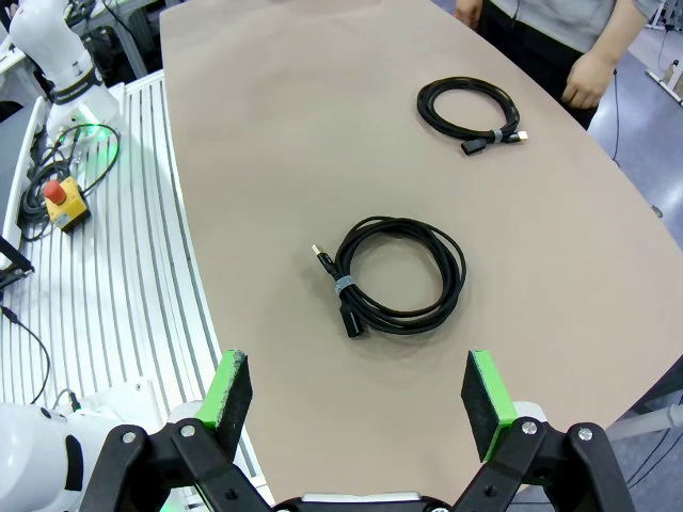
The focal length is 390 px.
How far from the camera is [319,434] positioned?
0.327m

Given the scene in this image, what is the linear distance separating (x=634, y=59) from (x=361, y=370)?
3489 mm

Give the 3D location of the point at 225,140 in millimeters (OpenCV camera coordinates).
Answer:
(-166, -175, 511)

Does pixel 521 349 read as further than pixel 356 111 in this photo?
No

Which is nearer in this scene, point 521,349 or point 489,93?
point 521,349

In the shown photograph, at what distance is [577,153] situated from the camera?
478 mm

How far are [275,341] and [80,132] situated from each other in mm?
766

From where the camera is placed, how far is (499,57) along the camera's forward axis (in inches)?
23.52

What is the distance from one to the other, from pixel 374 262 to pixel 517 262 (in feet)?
0.528

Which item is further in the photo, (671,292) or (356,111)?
(356,111)

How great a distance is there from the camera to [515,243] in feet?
1.346

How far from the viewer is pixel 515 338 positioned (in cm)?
35.9

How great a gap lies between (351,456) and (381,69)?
0.559m

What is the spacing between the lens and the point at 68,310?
1.824ft

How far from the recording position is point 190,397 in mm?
483

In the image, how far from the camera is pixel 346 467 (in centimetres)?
31.1

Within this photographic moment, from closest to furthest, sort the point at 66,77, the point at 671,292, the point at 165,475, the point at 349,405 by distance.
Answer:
the point at 165,475 < the point at 349,405 < the point at 671,292 < the point at 66,77

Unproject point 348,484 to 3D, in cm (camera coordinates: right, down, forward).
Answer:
(0.5, 19.6, 30.3)

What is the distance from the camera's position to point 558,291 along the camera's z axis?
0.379 meters

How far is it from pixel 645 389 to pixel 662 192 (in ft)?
6.312

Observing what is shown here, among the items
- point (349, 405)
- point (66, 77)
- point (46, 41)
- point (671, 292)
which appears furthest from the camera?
point (66, 77)

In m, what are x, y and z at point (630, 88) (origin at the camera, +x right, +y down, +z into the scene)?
(2.026, -1.236, 1.953)

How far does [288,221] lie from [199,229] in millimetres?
110
